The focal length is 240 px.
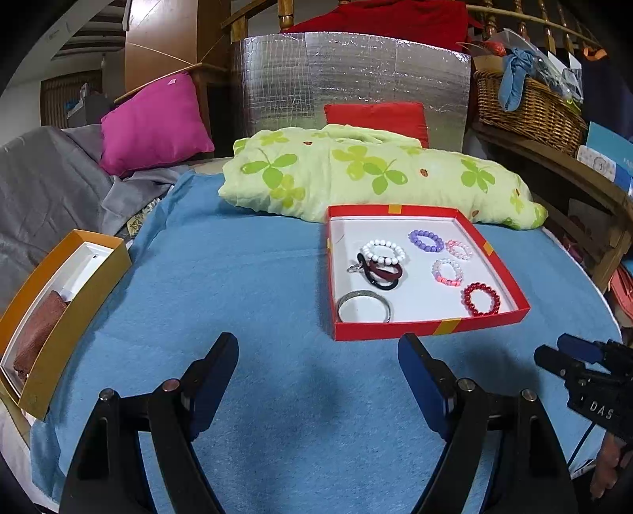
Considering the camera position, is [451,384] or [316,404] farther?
[316,404]

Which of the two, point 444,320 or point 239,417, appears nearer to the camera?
point 239,417

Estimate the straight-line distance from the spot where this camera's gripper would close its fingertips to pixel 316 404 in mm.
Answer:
107

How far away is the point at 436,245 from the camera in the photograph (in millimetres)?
368

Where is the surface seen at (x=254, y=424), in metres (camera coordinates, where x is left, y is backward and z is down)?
(0.054, -0.179, 0.136)

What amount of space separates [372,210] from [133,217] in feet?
1.79

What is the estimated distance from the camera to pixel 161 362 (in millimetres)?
221

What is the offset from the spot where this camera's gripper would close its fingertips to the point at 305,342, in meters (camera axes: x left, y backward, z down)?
(0.011, -0.119, 0.040)

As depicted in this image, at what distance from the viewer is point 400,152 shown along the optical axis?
0.46 m

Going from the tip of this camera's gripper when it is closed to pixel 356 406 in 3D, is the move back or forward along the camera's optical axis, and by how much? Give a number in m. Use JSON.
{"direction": "forward", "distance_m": 0.062}

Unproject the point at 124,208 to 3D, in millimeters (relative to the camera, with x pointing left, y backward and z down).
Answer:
(468, -442, -152)

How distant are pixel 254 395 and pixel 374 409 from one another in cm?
11.1

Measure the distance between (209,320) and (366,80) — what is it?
1.02 metres

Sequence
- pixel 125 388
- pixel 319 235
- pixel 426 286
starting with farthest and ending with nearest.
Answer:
pixel 319 235 > pixel 426 286 > pixel 125 388

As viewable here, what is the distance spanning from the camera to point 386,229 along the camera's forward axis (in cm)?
41.1

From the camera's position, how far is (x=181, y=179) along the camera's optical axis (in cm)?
53.4

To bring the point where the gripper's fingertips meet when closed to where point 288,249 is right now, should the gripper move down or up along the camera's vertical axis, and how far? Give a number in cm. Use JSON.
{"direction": "up", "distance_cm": 6.9}

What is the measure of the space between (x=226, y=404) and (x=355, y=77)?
1.09m

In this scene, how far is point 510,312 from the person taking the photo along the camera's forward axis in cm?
22.4

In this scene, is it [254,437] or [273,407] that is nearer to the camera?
[254,437]

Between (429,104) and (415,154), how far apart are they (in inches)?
23.91

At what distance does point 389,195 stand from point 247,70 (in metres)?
0.87

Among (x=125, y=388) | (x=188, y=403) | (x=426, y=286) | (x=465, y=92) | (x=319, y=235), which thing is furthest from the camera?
(x=465, y=92)

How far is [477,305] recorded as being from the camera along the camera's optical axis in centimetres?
26.9

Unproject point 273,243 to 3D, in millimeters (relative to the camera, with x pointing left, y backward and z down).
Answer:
(72, -399, -46)

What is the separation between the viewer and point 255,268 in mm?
349

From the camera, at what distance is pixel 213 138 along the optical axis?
0.80 metres
